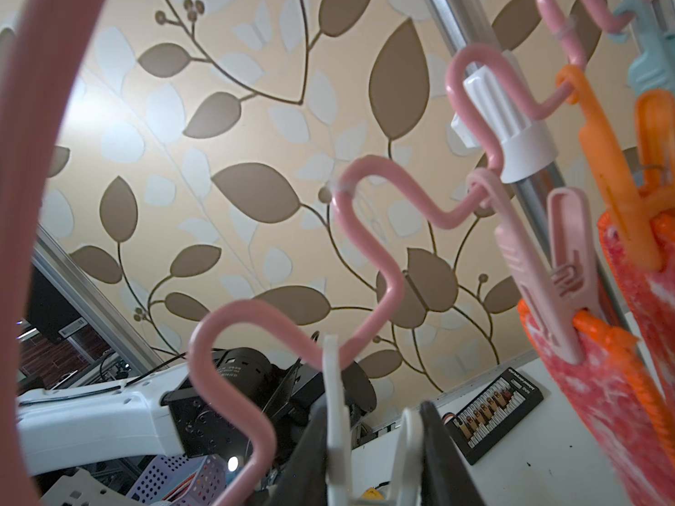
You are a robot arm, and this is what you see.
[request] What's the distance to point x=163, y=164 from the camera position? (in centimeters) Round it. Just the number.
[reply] 58
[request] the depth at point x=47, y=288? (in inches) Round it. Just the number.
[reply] 30
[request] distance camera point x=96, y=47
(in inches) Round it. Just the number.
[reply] 21
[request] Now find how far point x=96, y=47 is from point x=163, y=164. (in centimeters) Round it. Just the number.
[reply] 18
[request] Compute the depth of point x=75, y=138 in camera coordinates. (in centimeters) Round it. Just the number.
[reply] 59
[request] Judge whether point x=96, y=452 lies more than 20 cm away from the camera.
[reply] Yes.
